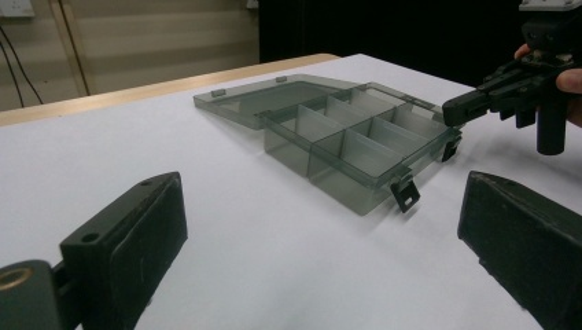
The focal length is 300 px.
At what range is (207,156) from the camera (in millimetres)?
295

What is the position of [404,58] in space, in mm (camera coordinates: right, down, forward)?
(433, -411, 1139)

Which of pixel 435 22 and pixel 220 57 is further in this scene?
pixel 220 57

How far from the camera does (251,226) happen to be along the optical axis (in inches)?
8.83

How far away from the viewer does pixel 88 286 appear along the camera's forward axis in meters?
0.058

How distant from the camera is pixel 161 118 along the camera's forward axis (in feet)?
1.140

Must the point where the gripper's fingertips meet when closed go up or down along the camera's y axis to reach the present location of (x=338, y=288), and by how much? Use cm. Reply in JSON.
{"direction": "down", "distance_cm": 7.0}

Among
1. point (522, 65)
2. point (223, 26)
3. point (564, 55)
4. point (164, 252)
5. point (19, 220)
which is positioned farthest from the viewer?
point (223, 26)

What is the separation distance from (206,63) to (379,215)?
1723 millimetres

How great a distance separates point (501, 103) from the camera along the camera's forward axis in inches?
11.17

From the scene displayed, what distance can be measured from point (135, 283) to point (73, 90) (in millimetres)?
1553

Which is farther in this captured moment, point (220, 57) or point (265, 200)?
point (220, 57)

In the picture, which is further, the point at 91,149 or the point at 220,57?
the point at 220,57

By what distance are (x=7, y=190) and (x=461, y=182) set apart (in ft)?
1.309

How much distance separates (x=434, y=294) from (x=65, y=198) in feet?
0.905

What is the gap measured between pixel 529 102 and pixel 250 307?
12.12 inches

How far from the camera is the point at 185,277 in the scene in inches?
7.26

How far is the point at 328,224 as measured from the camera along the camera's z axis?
233 millimetres

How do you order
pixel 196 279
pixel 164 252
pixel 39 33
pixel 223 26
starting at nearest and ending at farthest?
pixel 164 252 < pixel 196 279 < pixel 39 33 < pixel 223 26

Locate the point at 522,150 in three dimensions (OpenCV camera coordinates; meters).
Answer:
(0.287, -0.019, 0.368)

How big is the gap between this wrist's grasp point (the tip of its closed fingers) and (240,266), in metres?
0.108

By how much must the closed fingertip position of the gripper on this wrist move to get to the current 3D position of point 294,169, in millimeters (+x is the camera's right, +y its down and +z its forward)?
(-7, -4, 170)

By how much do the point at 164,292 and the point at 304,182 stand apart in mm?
145

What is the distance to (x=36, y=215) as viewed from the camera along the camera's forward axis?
0.700 ft

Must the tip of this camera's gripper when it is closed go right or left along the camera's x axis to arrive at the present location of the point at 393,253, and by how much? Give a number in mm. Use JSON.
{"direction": "right", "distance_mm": 64}

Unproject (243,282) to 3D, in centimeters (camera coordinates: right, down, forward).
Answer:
(-3.0, 7.2, 18.5)

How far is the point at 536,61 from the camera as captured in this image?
28.9 centimetres
